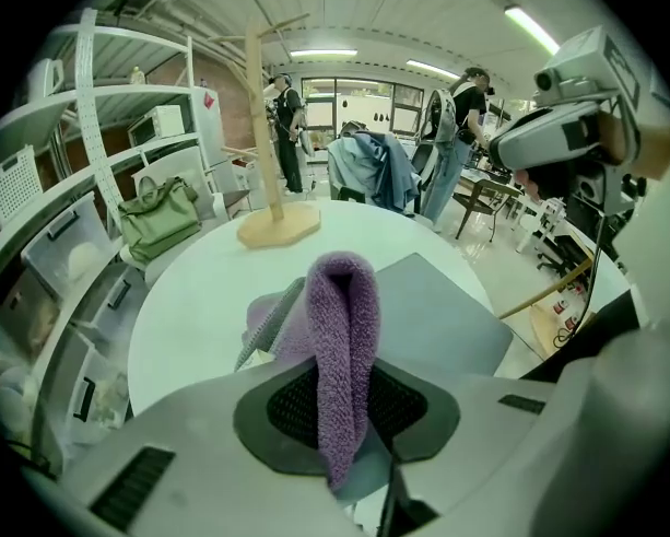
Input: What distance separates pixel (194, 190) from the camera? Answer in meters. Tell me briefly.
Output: Looks like 0.760 metres.
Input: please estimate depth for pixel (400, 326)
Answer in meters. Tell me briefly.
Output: The camera is 0.134 metres from pixel (400, 326).
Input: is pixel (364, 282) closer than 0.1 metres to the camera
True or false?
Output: true
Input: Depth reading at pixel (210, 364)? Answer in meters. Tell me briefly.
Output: Somewhere near 0.122 metres.
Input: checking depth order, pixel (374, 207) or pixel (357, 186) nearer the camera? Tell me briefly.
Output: Pixel (374, 207) is closer.
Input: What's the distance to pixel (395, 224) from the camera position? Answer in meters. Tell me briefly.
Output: Estimated at 0.291 metres.
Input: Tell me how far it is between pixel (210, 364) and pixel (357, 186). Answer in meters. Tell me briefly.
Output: 0.907 metres or so.
